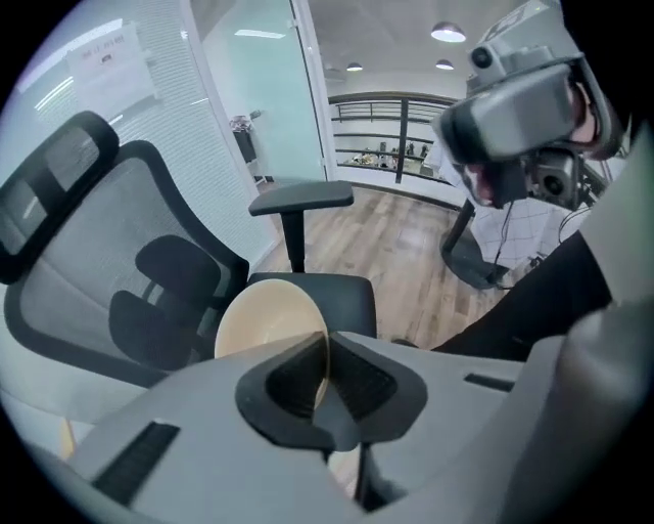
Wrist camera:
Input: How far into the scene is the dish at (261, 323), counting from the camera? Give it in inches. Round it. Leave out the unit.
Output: 5
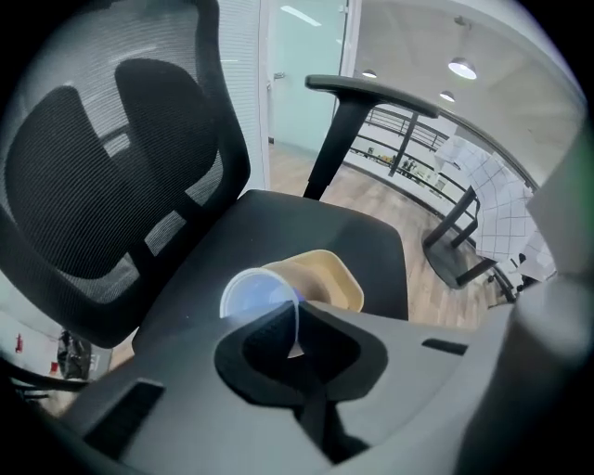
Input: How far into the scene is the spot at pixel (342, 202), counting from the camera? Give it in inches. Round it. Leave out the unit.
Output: 44
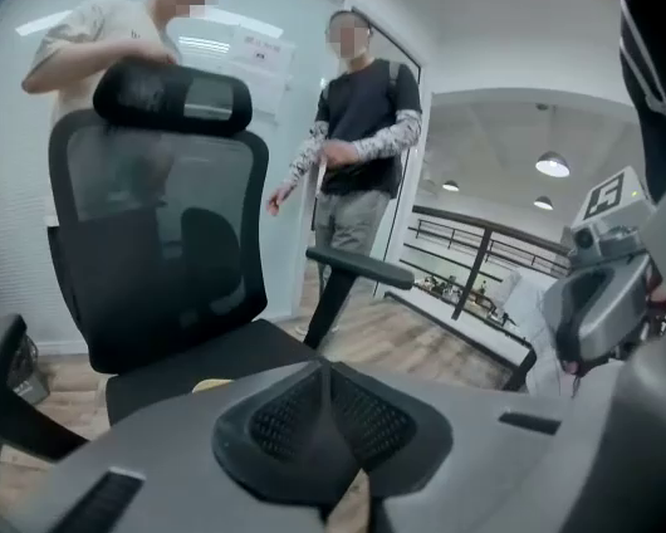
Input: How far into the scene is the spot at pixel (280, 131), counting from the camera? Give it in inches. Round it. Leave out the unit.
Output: 33
